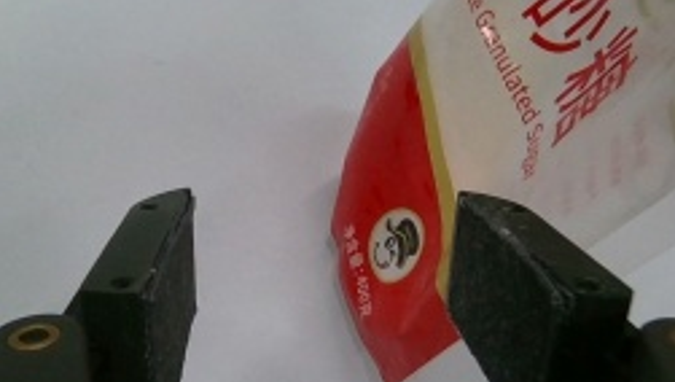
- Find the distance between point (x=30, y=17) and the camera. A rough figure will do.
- Close to 223 millimeters.
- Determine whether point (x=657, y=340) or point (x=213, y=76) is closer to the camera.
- The closer one is point (x=657, y=340).
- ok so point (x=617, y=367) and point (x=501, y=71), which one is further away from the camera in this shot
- Point (x=501, y=71) is the more distant one.
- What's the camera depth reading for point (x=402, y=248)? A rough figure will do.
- 173 millimeters or so.
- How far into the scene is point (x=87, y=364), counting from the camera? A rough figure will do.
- Estimated at 64 millimeters.
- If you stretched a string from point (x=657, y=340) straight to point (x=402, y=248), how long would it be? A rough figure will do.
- I get 102 millimeters.
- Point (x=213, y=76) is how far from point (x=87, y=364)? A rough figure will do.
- I'd say 189 millimeters.
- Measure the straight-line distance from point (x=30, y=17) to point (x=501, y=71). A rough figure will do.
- Around 179 millimeters.
